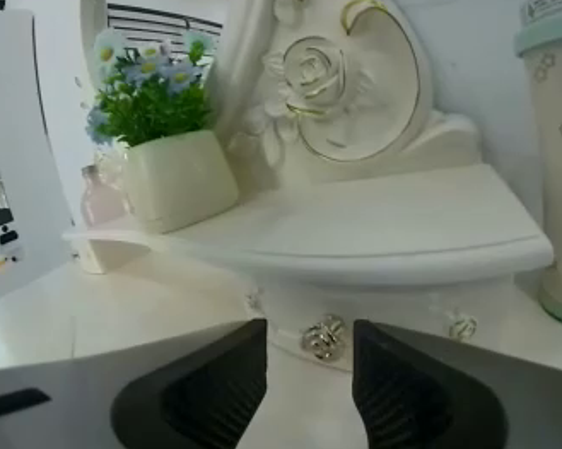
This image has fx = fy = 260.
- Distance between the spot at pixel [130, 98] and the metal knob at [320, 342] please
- 21.0 cm
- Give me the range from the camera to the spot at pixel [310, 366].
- 15.7 cm
